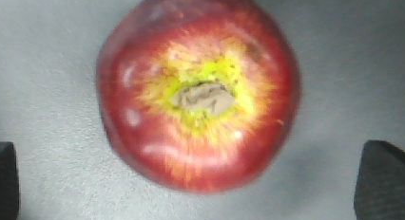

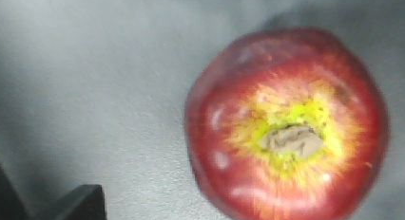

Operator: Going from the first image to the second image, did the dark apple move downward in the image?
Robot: yes
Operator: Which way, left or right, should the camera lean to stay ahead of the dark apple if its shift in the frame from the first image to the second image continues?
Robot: right
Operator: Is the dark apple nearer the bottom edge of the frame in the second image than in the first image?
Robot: yes
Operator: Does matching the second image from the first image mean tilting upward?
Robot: yes
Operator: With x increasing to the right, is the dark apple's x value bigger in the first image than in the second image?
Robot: no
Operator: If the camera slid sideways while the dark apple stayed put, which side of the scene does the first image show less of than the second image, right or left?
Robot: left
